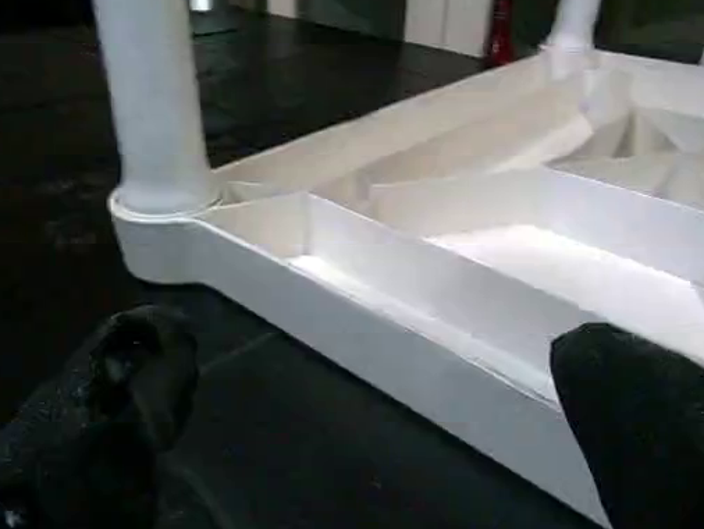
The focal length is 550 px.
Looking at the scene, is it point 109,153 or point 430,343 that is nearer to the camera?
point 430,343

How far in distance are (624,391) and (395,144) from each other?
0.307m

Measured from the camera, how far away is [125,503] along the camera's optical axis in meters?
0.064

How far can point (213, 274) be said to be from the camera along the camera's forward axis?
0.857 feet

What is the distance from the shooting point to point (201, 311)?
0.260 metres

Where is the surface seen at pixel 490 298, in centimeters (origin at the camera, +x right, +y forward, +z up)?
(5.8, 23.2, -1.5)

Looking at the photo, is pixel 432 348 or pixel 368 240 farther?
pixel 368 240

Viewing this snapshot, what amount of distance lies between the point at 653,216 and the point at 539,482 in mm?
182

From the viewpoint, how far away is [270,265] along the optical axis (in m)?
0.230

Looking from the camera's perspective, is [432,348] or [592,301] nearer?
[432,348]

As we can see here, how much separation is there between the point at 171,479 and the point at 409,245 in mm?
139

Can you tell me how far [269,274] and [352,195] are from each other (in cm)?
9.5

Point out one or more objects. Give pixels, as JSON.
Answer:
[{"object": "leg", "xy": [155, 80]}]

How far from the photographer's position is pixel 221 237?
0.244 metres

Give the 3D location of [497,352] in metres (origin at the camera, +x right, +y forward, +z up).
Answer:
(0.062, 0.236, -0.038)

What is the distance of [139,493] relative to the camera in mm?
67

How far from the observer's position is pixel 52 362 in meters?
0.225

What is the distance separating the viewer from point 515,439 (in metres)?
0.179
